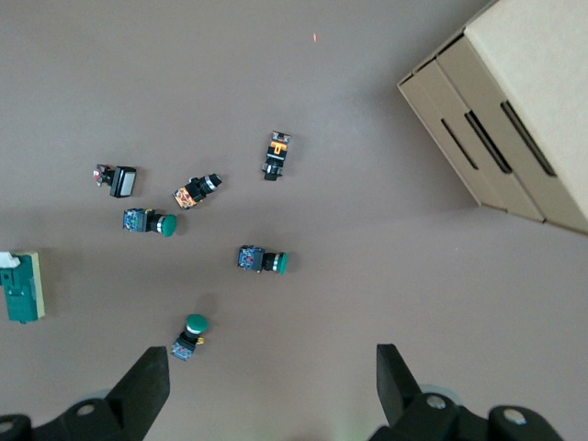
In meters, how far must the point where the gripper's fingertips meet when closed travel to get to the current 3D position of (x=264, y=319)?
0.489

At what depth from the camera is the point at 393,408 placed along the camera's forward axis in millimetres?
123

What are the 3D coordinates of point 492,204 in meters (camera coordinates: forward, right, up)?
(0.532, 0.296, 0.026)

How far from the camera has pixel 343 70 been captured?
0.555m

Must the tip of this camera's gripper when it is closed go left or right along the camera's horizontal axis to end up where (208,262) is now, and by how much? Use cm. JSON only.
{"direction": "left", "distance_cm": 14.3}

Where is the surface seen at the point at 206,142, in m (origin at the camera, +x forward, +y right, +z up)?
(0.582, -0.147, 0.130)

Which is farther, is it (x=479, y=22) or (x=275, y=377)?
(x=275, y=377)

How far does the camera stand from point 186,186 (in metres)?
0.570

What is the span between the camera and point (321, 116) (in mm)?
569

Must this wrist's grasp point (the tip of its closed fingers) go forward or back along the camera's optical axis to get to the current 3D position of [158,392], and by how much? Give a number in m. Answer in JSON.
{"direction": "back", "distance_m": 0.025}

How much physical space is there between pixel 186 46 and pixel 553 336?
0.793 metres

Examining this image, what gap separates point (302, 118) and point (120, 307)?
46.5 cm

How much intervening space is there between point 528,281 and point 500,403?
0.240 meters

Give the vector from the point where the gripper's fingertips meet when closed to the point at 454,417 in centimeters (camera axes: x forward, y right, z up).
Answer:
(-6.6, 5.5, 0.6)

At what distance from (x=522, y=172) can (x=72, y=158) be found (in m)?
0.661

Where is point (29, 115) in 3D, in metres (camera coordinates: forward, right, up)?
(0.583, -0.441, 0.177)

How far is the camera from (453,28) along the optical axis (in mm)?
538

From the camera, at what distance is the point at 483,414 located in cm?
65.7

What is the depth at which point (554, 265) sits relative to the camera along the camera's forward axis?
1.969ft

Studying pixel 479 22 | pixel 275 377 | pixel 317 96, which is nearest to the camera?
pixel 479 22

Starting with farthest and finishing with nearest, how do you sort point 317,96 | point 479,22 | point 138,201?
point 138,201 > point 317,96 > point 479,22

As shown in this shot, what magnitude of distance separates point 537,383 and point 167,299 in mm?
687

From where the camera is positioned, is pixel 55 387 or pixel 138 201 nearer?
pixel 138 201

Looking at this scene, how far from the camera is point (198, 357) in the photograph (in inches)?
25.77

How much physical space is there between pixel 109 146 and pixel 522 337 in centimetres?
78.7

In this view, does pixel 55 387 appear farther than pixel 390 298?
Yes

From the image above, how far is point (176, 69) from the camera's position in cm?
56.3
